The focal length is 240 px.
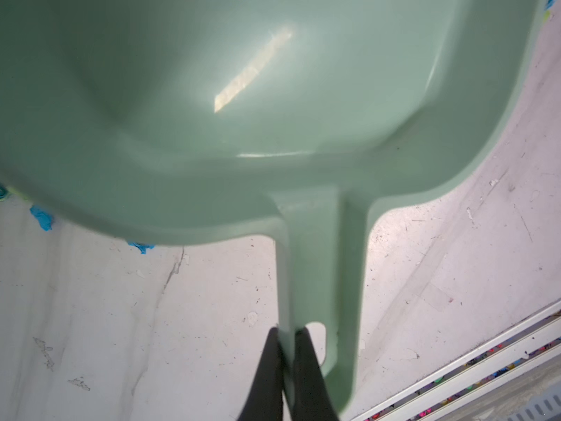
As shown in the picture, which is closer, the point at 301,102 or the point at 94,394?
the point at 301,102

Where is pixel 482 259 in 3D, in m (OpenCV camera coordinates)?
(0.203, 0.046, 0.229)

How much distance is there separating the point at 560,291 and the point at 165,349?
431 mm

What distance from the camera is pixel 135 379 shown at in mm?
301

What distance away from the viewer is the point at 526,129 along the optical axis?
19.9cm

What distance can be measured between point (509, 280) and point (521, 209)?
6.9cm

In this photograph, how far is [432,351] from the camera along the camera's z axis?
258mm

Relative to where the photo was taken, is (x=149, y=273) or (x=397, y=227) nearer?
(x=397, y=227)

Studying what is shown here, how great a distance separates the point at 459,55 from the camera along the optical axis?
8.3cm

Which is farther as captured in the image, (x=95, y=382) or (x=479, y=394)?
(x=95, y=382)

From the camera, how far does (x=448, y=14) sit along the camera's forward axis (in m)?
0.080

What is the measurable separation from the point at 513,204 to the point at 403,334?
0.163 m

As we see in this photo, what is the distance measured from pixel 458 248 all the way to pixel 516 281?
7.1 cm

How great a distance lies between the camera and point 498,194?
0.701 ft

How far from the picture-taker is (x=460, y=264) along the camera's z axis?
0.763 feet

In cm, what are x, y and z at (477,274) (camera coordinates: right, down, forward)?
(20.1, 6.1, 23.4)

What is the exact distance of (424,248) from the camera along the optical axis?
0.232m
